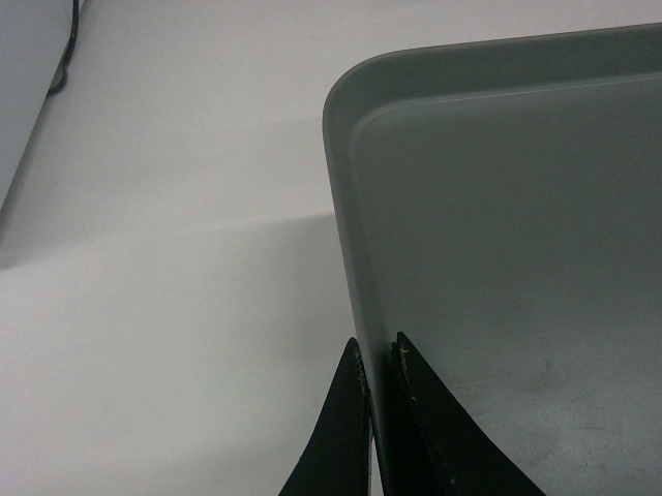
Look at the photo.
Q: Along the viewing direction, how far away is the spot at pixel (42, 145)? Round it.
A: ~12 in
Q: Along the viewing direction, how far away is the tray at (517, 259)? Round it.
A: ~5 in
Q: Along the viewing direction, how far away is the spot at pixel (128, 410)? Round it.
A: ~8 in
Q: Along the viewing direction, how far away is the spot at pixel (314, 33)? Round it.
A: ~15 in
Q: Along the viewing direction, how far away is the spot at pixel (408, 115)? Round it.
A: ~6 in
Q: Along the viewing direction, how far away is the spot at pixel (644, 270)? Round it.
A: ~5 in
